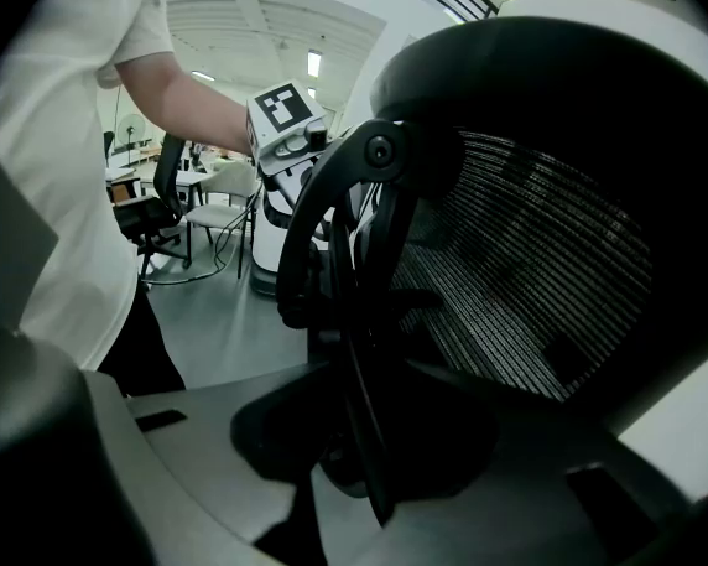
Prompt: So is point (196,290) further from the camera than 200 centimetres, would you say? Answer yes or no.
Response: No.

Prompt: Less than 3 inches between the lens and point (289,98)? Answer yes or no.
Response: No.

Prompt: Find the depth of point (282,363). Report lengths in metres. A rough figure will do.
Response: About 1.03 metres.

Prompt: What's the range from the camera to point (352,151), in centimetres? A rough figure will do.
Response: About 11 centimetres.

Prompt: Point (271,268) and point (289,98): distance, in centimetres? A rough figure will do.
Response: About 118 centimetres.

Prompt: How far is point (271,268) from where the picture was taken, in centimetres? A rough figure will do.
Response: About 122 centimetres.

